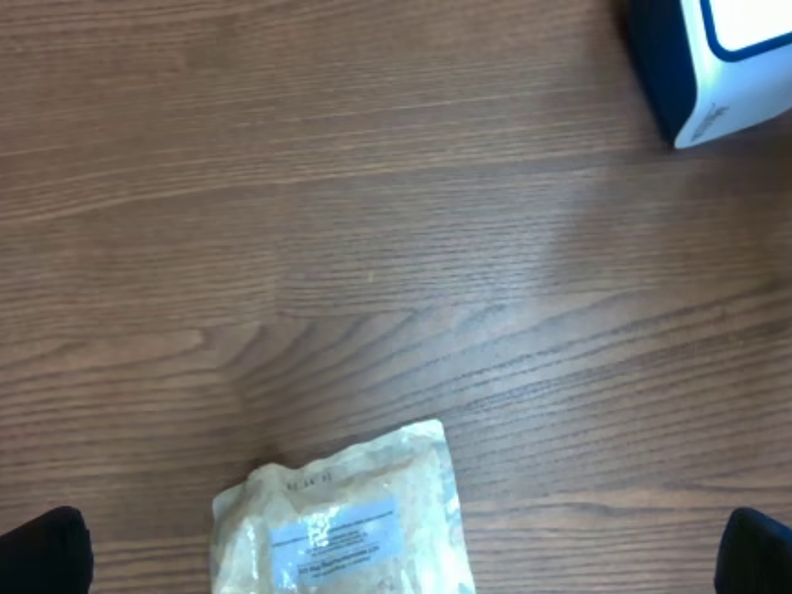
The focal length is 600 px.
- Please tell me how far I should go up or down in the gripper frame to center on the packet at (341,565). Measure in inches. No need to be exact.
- down by 7 in
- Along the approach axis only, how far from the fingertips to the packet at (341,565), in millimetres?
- about 166 mm
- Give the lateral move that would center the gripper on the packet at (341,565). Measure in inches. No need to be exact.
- left by 1 in
